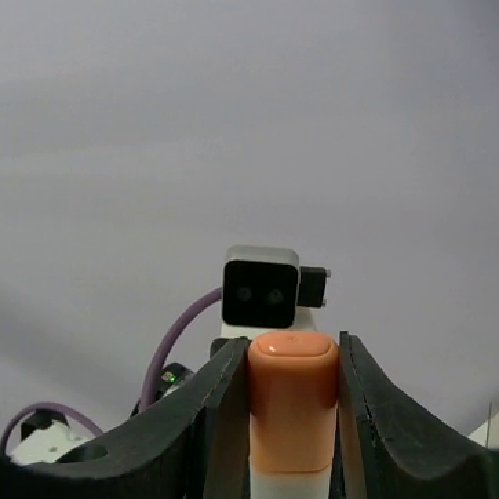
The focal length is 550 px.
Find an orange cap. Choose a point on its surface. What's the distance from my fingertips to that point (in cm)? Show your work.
Where the fingertips would meet: at (294, 350), depth ≈ 14.9 cm
Orange cap: at (291, 364), depth ≈ 13.0 cm
Forward = object depth − fingertip depth = 13.0 − 14.9 = -1.9 cm
Right of the fingertips ≈ 0.0 cm
Down from the fingertips ≈ 0.1 cm
Distance = √(forward² + right² + down²) = √((-1.9)² + 0.0² + 0.1²) = 1.9 cm
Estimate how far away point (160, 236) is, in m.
0.713
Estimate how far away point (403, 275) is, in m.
0.744
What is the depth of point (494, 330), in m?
0.763
